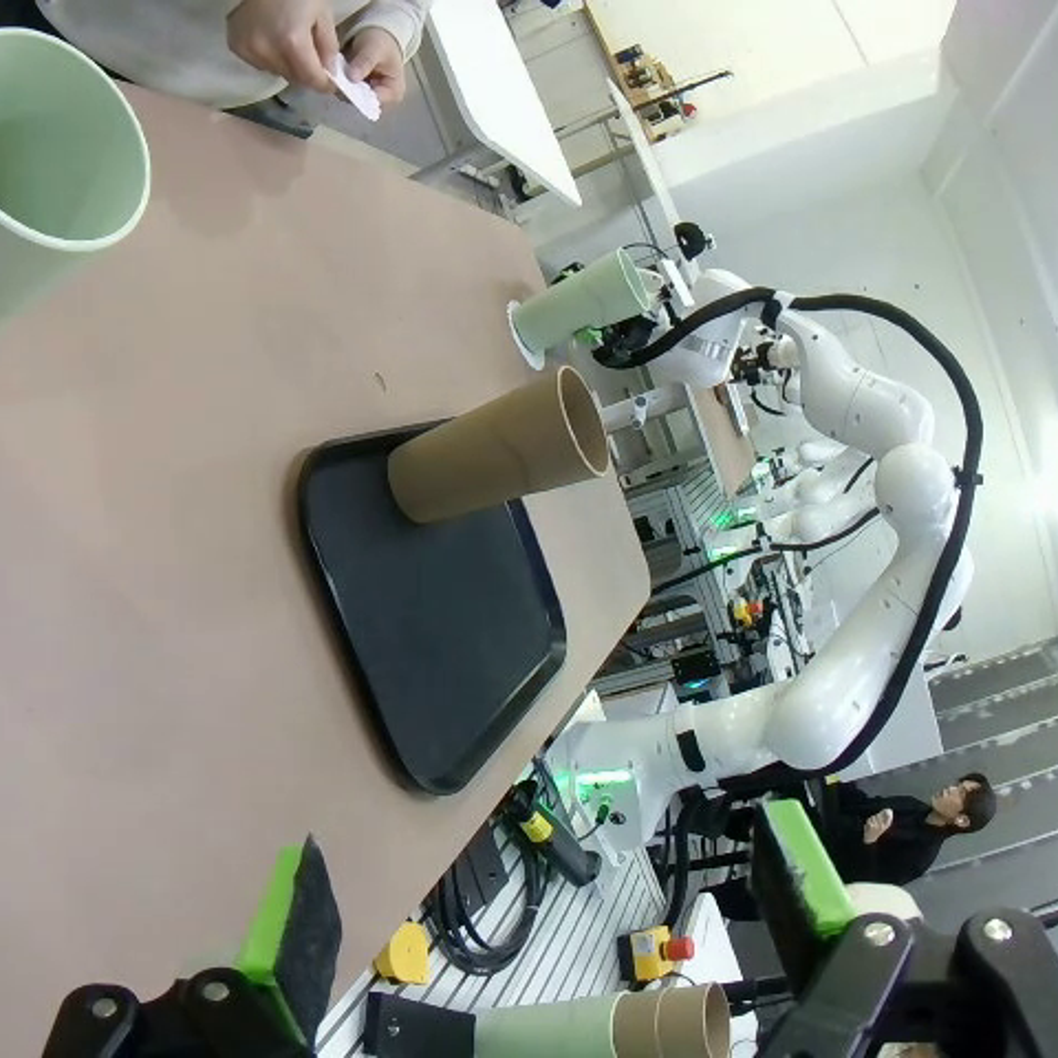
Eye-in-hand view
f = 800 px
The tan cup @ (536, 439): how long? about 169 millimeters
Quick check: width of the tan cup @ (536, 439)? about 69 millimeters
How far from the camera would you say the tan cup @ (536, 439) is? about 549 millimeters
